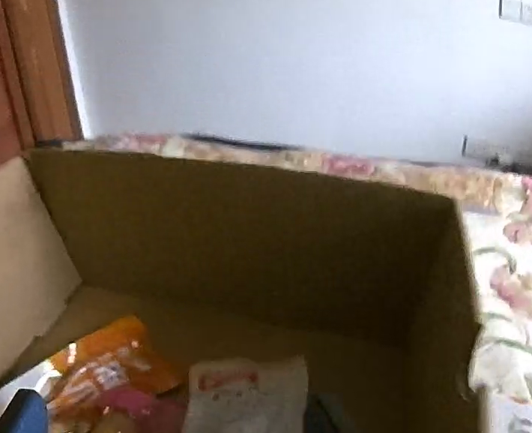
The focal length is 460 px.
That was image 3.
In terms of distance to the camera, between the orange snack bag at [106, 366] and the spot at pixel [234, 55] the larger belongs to the spot at pixel [234, 55].
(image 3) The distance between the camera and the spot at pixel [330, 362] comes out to 30 centimetres.
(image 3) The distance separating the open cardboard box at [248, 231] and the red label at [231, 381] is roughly 10 centimetres.
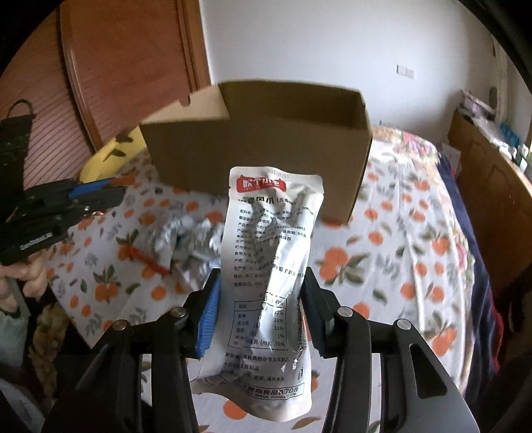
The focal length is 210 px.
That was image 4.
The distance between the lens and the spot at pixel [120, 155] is 56 centimetres.
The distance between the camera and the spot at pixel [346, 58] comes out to 125 centimetres.
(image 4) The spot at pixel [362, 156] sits 17 centimetres from the camera.
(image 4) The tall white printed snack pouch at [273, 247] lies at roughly 11 centimetres from the camera.
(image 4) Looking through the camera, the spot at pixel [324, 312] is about 8 centimetres away.
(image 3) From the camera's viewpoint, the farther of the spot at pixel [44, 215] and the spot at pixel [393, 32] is the spot at pixel [393, 32].
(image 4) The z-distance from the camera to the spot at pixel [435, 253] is 20 centimetres.
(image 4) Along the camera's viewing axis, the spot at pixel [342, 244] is 23 centimetres out.
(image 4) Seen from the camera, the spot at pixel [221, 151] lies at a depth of 23 centimetres.
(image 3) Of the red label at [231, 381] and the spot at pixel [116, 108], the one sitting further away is the spot at pixel [116, 108].
